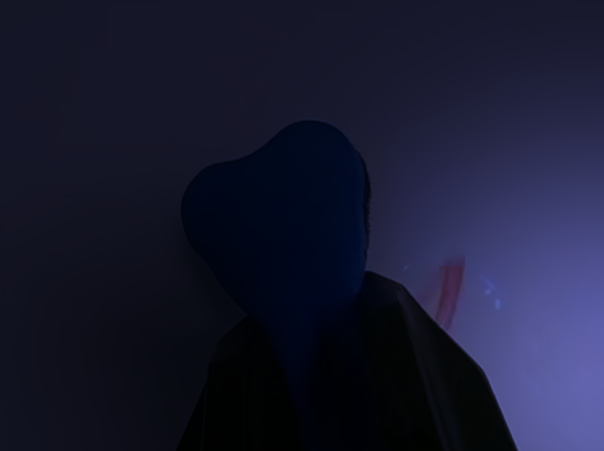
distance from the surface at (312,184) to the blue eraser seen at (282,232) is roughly 1 centimeter
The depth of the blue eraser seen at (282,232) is 12 centimeters.
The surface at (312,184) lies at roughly 13 centimeters from the camera.
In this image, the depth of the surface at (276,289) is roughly 12 centimeters.
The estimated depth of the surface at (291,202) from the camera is 12 centimeters.
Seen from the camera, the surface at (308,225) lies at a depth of 12 centimeters.
